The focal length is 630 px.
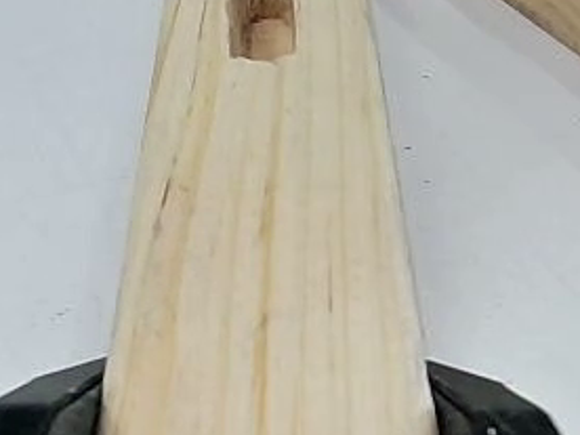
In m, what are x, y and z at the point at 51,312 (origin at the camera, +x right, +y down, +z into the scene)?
(-0.039, 0.016, 0.103)

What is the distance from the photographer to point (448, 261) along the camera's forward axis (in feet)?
0.373

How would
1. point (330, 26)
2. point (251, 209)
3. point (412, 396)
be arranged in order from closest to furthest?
point (412, 396) < point (251, 209) < point (330, 26)

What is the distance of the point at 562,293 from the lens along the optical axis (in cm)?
10.9

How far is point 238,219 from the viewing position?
0.092 metres

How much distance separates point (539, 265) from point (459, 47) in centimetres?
6.4

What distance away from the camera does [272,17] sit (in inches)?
5.42

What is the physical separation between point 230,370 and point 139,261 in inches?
0.88

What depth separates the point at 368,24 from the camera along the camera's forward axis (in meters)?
0.123

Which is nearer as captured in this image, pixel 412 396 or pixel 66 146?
pixel 412 396

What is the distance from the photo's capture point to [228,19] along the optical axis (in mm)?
123

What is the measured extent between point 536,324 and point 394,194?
3.4cm

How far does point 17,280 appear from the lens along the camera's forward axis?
0.351ft

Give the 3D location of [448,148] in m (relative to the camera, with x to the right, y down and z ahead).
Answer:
(0.032, -0.013, 0.133)

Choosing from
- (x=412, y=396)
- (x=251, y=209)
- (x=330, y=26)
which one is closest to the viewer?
(x=412, y=396)

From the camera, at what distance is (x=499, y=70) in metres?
0.152

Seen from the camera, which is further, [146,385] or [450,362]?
[450,362]

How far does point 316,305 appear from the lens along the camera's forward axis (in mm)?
83

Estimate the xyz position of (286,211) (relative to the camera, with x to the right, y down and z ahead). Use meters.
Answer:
(0.000, -0.001, 0.093)

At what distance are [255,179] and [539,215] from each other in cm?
5.7

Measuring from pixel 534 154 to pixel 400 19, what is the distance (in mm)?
51

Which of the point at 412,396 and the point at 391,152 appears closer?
the point at 412,396

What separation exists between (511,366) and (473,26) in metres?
0.093
